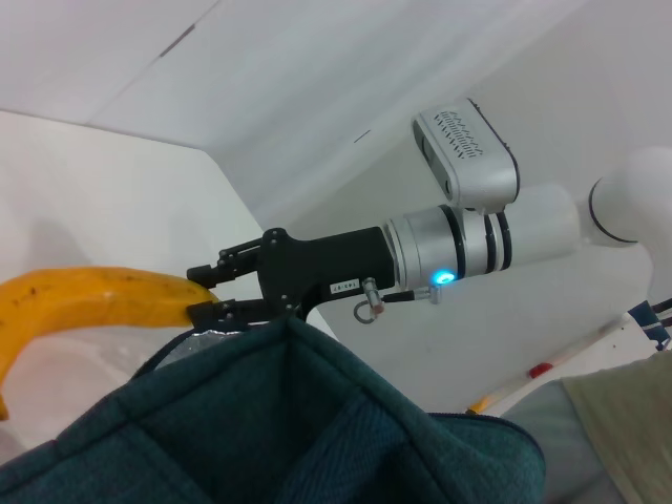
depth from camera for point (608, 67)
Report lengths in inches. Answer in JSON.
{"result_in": 56.3}

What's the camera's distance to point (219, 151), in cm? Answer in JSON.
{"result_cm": 89.1}

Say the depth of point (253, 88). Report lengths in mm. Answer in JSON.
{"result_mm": 766}

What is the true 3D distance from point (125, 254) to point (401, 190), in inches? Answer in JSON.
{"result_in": 43.5}

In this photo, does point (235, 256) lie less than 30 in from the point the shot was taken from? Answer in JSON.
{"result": true}

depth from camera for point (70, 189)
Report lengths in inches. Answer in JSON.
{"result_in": 21.4}

